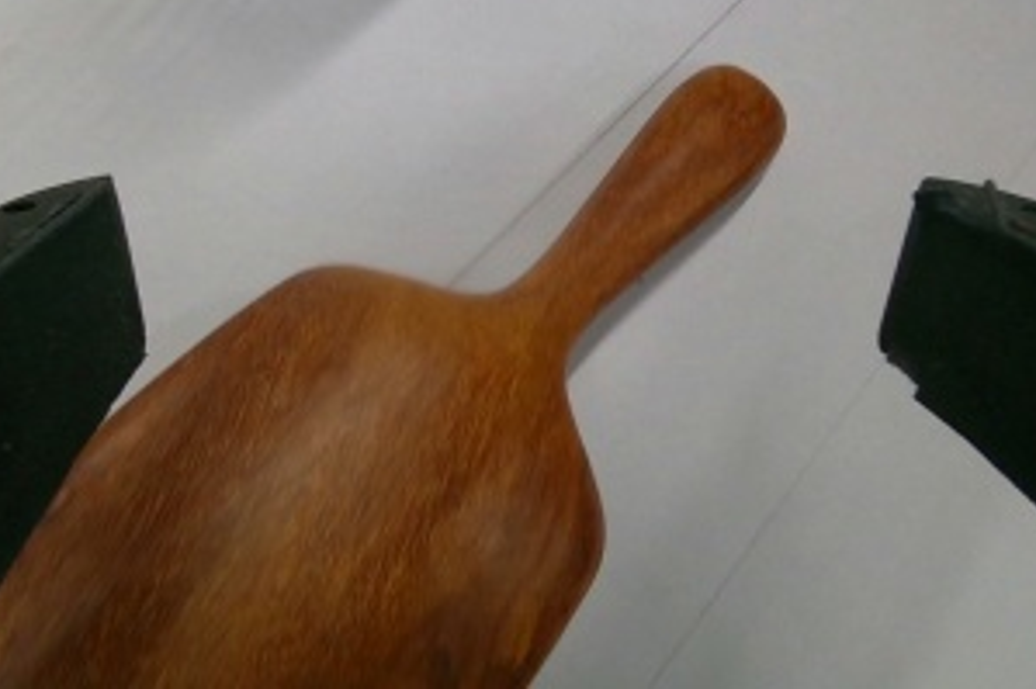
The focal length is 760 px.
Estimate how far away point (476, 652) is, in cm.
12.2
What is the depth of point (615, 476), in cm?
17.4
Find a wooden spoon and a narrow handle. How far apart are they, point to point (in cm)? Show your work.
Wooden spoon: pixel (323, 524), depth ≈ 12.0 cm
Narrow handle: pixel (705, 143), depth ≈ 17.9 cm
Gap in the image plane ≈ 10.7 cm
Depth gap = 17.9 - 12.0 = 5.9 cm
Distance = √(gap in the image plane² + depth gap²) = √(10.7² + 5.9²) = 12.2 cm
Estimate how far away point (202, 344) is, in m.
0.137
